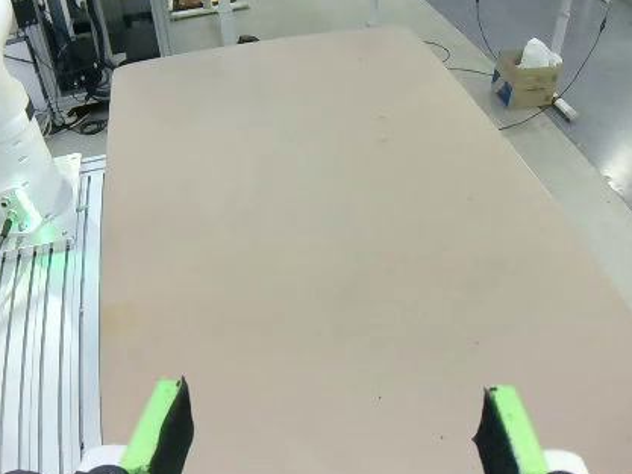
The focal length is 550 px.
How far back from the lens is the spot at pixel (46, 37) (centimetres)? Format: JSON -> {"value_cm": 214.7}
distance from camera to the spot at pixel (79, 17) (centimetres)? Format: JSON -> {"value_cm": 240.7}
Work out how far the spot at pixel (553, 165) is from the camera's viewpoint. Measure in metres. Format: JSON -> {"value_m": 2.170}
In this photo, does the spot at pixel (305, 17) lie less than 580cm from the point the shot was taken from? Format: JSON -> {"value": true}
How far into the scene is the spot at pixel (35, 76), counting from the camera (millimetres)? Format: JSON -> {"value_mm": 2260}
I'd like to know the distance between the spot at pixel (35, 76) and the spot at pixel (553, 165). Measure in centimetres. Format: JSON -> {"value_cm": 240.2}
